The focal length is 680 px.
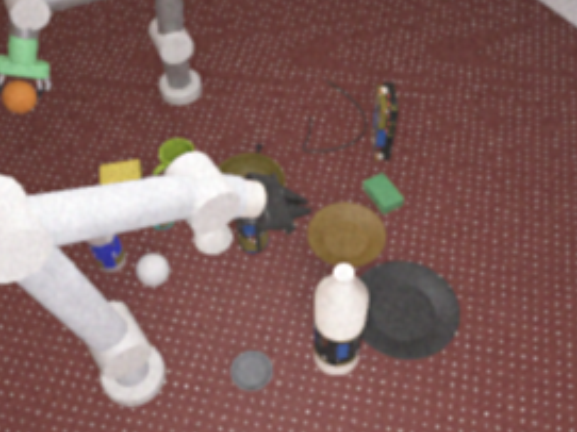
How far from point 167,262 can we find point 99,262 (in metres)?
0.15

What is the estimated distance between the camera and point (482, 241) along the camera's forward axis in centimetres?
146.0

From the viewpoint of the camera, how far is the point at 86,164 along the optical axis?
1603mm

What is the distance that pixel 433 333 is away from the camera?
1.33 m

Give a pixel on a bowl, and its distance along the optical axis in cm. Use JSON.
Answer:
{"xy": [252, 371], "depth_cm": 129.3}

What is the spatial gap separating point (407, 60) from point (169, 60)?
630 mm

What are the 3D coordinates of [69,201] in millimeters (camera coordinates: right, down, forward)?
(-284, -19, 867)

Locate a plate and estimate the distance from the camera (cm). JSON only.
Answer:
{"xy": [409, 311], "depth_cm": 136.1}

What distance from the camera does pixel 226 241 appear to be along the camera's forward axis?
4.792 feet

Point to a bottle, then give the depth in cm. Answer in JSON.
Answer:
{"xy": [339, 320], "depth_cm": 110.1}

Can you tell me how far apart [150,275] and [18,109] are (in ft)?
1.66

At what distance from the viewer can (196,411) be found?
125.3 centimetres

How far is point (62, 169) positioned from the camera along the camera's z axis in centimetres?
159.7

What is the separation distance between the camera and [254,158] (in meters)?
1.55

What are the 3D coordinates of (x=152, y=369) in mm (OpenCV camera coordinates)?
(-258, 289, 1266)

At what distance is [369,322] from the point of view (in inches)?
52.93
